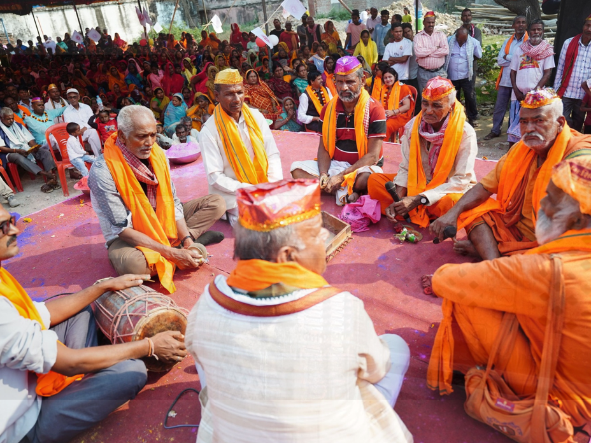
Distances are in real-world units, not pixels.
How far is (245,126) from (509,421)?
3.66 meters

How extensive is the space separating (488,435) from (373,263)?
176 centimetres

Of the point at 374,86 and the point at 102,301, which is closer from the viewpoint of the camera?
the point at 102,301

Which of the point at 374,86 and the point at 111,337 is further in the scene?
the point at 374,86

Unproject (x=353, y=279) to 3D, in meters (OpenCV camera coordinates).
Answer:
(0.49, 0.48, 3.51)

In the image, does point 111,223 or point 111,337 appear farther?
point 111,223

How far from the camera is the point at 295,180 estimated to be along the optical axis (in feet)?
5.78

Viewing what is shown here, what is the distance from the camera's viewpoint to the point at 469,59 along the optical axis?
757cm

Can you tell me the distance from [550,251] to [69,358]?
2363 millimetres

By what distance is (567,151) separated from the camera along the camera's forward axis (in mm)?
2987

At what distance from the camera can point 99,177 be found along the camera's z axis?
343 centimetres

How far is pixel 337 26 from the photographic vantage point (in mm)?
20037

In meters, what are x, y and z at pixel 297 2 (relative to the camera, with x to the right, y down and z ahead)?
(0.04, -4.73, 9.16)

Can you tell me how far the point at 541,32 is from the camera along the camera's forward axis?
655 cm

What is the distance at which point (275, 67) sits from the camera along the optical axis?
1083 cm

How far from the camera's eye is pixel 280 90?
9.22 metres

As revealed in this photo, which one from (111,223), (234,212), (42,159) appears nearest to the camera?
(111,223)

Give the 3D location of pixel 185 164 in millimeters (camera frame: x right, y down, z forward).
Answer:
(-1764, -912, 6789)

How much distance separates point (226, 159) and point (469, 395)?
3.39m

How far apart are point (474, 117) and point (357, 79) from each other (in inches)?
172

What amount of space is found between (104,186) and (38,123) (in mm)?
5695

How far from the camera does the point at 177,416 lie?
247cm

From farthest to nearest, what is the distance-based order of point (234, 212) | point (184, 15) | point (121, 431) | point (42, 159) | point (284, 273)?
point (184, 15) > point (42, 159) > point (234, 212) > point (121, 431) > point (284, 273)
